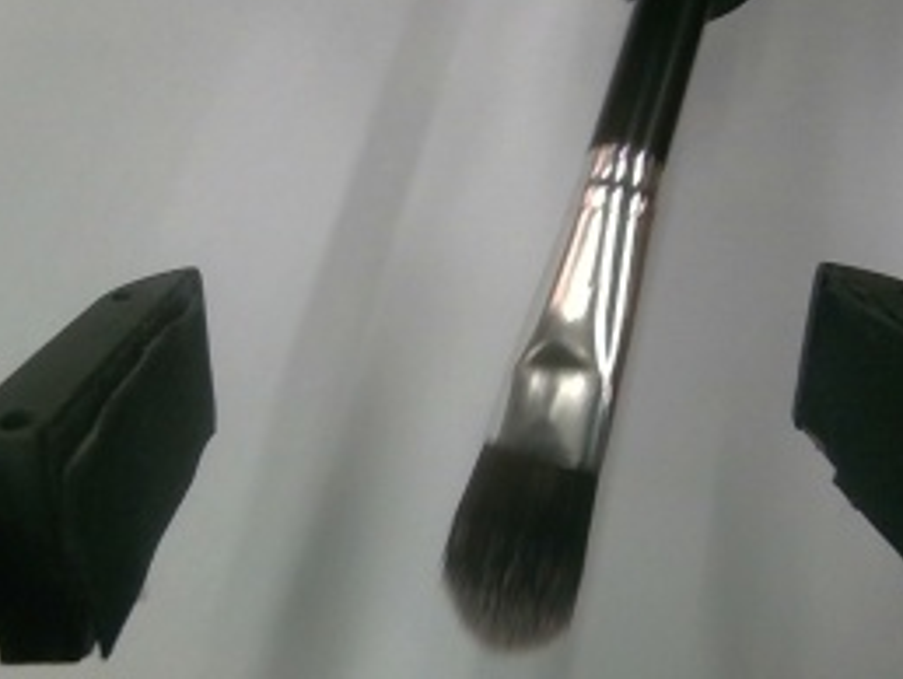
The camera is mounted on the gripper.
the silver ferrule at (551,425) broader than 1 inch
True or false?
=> false
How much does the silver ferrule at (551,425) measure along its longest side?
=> 1.8 inches
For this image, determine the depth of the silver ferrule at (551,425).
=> 3.9 inches
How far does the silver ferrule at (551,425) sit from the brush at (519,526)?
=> 0.5 inches
